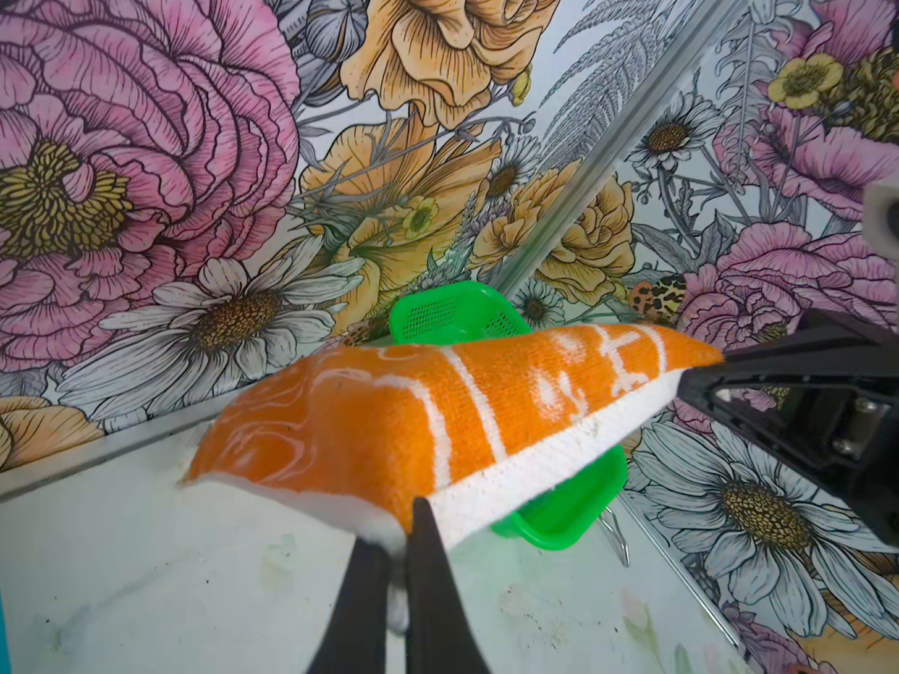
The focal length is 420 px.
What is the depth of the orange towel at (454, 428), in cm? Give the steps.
Real size ~ 5.1 cm
Edges: (447, 347), (465, 536)
Size in the image = sqrt((465 - 447)**2 + (536 - 347)**2) = 190 px
Depth = focal length * real size / size in the image = 420 * 5.1 / 190 = 11.3 cm
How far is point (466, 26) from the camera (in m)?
0.372
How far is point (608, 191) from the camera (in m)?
0.708
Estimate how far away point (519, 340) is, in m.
0.161
